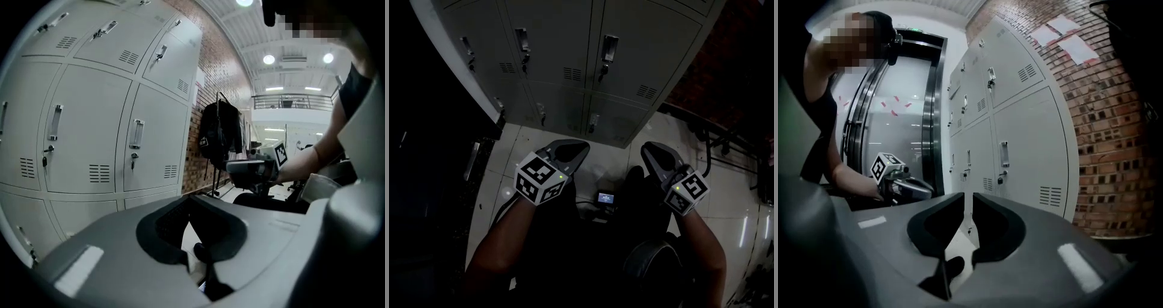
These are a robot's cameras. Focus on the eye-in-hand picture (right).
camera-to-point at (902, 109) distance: 35.4 inches.
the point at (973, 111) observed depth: 22.9 inches.
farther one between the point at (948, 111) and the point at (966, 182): The point at (948, 111).
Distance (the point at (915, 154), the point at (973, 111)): 31.1 inches.
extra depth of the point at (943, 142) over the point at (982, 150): 15.8 inches.
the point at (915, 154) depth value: 36.8 inches.
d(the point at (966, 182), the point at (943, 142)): 19.1 inches.
